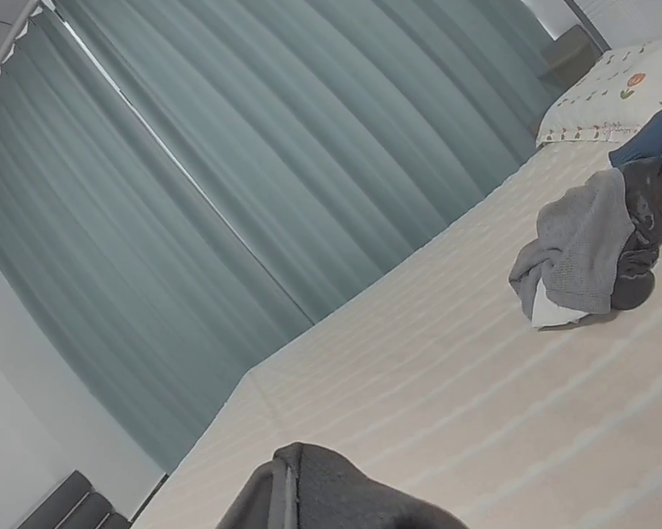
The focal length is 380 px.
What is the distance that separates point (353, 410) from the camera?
67.0 centimetres

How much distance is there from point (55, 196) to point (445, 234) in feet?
7.042

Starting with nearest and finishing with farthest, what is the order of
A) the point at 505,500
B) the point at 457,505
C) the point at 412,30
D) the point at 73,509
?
the point at 505,500 → the point at 457,505 → the point at 412,30 → the point at 73,509

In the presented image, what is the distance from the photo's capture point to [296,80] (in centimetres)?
157.7

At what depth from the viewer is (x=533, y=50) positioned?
1.468 m

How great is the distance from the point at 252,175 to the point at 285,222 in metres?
0.268

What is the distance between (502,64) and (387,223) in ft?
2.908

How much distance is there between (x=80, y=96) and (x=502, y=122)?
215.2 centimetres

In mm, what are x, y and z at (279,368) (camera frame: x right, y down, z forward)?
(-181, 371, 1309)

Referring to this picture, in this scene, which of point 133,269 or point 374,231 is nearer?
point 374,231

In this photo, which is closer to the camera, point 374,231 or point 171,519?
point 171,519

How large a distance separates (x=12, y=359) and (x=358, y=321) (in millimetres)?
2266

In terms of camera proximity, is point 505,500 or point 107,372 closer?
point 505,500

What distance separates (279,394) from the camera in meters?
1.050

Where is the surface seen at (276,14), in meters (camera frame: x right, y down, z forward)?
(-0.223, -1.134, 1.511)

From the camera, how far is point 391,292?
116.5cm

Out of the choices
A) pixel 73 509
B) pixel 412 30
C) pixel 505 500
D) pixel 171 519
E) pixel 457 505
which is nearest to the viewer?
pixel 505 500

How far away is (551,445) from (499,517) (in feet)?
0.280

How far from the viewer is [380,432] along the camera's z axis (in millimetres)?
547

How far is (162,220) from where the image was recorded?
182.8cm

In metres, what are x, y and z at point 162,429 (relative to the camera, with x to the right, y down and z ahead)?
(-1.085, 1.084, 2.197)

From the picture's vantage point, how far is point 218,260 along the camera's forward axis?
6.026 feet

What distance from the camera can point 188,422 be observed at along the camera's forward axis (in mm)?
2143
